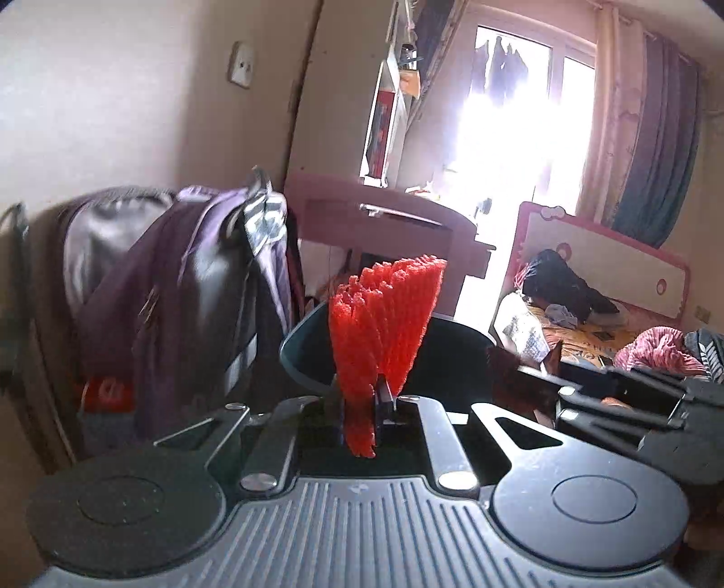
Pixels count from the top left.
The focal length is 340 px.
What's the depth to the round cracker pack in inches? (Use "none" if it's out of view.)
none
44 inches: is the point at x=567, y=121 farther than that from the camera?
Yes
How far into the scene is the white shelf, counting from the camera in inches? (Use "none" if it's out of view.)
36.1 inches
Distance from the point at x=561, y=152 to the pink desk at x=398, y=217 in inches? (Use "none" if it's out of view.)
68.5 inches
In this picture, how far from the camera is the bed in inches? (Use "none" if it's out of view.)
61.3 inches
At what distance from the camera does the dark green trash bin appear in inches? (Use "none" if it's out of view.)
15.3 inches
